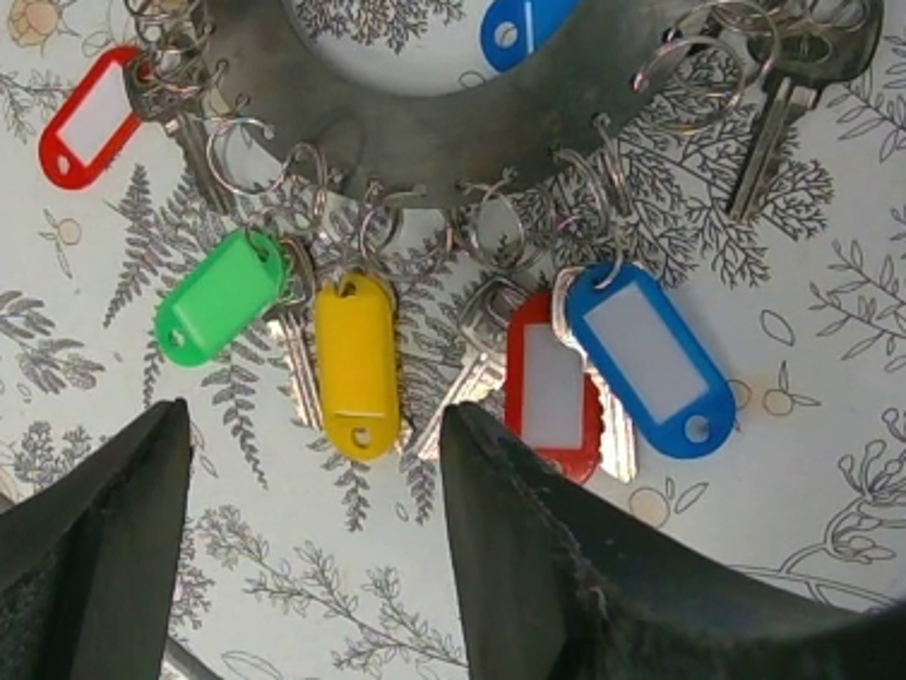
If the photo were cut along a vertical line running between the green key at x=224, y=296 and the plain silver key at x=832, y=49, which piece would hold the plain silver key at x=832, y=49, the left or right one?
Right.
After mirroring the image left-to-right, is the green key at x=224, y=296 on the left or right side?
Right.
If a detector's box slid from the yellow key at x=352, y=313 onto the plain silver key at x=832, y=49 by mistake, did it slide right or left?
Right.
